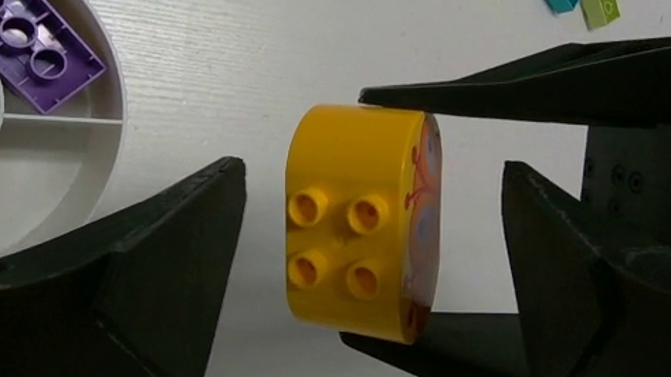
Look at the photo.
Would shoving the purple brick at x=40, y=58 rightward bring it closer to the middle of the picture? yes
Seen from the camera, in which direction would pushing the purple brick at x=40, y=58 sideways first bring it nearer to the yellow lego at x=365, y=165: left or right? right
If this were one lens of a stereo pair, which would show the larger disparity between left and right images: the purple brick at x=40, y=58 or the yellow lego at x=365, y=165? the yellow lego
